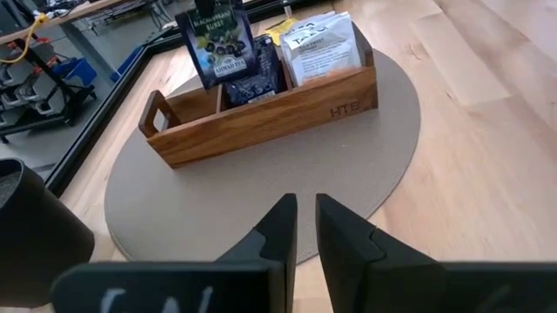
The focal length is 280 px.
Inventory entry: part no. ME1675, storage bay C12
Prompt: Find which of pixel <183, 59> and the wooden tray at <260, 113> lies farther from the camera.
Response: Pixel <183, 59> is deeper.

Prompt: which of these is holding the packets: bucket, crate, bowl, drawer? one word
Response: Crate

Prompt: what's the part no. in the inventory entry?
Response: The part no. is ME1675.

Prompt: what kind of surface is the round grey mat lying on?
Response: It's lying on a light wood tabletop.

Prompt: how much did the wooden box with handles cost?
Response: I can't tell its price from the photo.

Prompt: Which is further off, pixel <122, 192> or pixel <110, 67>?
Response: Looks like pixel <110, 67>.

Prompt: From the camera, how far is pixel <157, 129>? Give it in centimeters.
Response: Depth: 32.8cm.

